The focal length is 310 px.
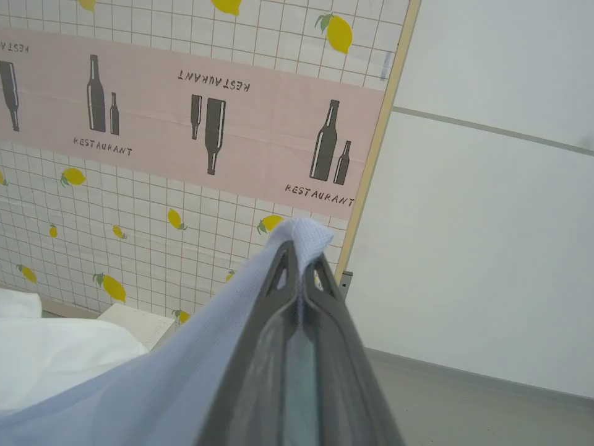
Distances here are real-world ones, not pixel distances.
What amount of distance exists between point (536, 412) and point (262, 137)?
1301 millimetres

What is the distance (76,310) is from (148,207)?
533 mm

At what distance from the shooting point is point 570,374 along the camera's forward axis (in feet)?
3.34

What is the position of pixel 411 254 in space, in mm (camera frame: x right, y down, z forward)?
(351, 96, 944)

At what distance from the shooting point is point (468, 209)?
0.87 meters

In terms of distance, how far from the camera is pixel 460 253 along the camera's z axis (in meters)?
0.92

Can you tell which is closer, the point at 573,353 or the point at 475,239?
the point at 475,239

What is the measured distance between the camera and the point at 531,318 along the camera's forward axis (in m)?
0.96

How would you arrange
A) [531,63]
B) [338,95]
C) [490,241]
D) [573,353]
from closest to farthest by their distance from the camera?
[338,95] → [531,63] → [490,241] → [573,353]

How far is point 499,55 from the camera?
72.5 cm

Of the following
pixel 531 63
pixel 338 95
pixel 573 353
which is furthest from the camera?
pixel 573 353

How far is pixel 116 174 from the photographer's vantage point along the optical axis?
0.79 meters

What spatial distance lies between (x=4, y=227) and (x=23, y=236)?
7.7 centimetres

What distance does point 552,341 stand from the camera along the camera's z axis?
38.70 inches

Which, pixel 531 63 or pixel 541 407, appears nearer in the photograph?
pixel 531 63

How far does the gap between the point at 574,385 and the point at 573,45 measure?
42.68 inches

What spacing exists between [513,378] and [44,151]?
1.66m

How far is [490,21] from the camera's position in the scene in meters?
0.70

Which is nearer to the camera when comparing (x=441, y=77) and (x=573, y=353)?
(x=441, y=77)

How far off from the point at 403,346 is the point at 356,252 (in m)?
0.40

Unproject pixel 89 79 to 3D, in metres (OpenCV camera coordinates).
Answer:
(-0.506, -0.350, 0.710)

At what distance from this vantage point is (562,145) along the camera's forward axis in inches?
30.58

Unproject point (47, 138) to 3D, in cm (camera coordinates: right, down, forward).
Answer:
(-67.6, -22.9, 78.5)
